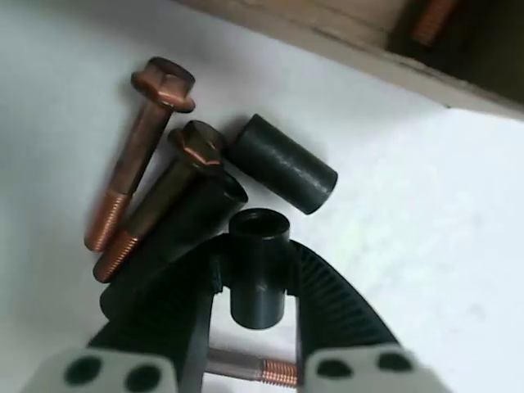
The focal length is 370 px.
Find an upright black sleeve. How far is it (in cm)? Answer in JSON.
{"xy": [258, 267], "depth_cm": 11.4}
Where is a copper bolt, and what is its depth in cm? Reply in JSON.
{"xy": [429, 20], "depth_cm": 10.7}
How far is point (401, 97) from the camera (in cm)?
12.2
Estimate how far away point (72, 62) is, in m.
0.120
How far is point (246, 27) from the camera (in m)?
0.113
